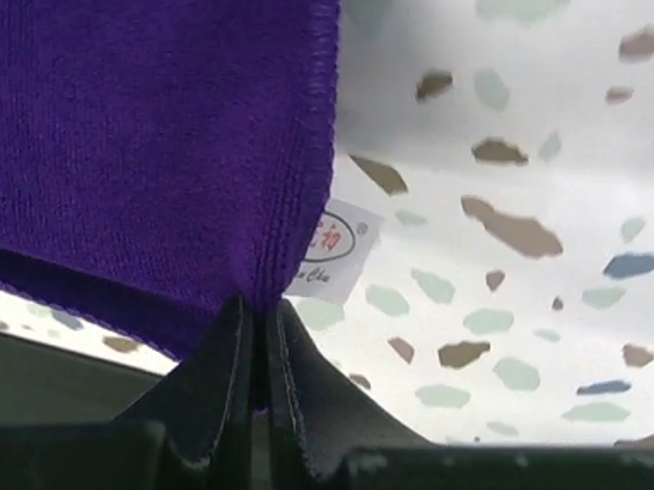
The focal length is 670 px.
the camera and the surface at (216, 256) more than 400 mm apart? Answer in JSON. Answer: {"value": false}
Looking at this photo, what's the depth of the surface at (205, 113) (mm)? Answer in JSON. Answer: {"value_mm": 162}
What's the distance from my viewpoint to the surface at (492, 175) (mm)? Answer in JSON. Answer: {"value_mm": 177}
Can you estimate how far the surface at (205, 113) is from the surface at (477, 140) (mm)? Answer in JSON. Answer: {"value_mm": 68}
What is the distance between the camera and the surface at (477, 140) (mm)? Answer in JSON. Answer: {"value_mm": 170}
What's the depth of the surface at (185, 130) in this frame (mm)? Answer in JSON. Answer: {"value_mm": 165}
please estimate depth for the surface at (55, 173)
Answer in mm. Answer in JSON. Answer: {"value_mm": 179}
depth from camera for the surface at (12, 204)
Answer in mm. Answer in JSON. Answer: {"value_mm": 185}
